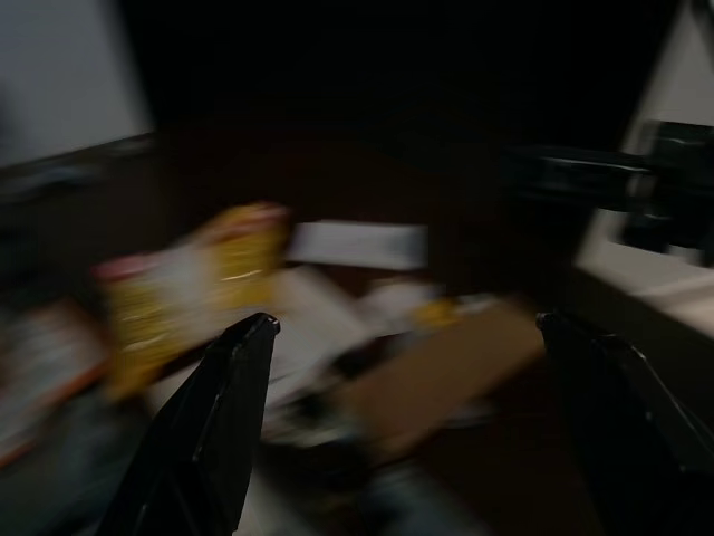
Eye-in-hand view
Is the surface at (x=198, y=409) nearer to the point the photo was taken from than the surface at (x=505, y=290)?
Yes.
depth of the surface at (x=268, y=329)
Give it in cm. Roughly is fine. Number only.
11
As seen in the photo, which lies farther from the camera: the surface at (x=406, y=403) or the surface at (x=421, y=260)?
surface at (x=421, y=260)
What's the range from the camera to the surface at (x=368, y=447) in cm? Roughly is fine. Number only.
22
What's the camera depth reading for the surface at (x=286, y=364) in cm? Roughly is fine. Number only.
26
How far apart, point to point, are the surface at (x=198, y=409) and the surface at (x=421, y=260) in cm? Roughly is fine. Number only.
30
